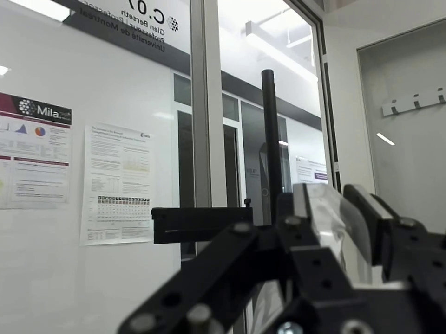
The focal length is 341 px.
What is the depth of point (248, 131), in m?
4.129
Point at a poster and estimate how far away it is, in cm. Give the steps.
Pixel: (17, 150)
Edge pixels: (18, 96), (18, 208)
Size in pixels = 208 - 96 = 112 px
Physical size ≈ 65.7 cm
Depth = focal length × physical size / size in pixels = 341 × 65.7 / 112 = 200.0 cm
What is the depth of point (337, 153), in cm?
224.0
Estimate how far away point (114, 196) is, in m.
2.439
